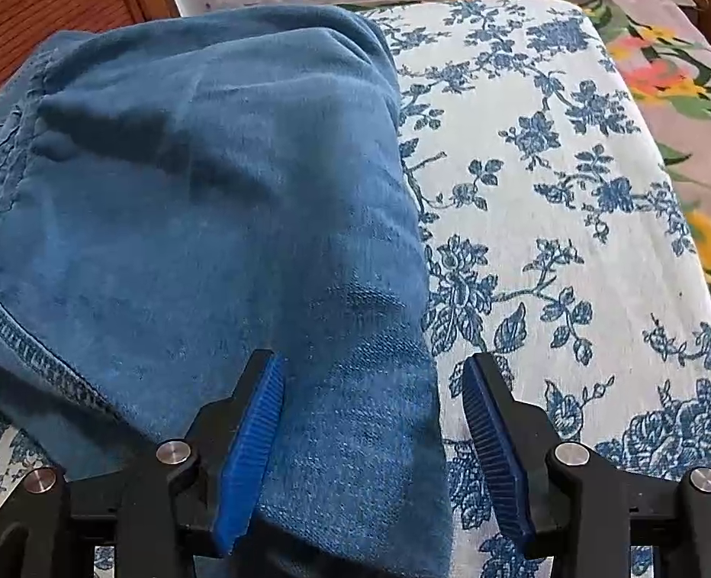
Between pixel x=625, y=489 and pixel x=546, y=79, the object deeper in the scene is pixel x=546, y=79.
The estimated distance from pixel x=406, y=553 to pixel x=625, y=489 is 0.065 metres.
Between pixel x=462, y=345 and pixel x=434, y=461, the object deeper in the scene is pixel x=462, y=345.
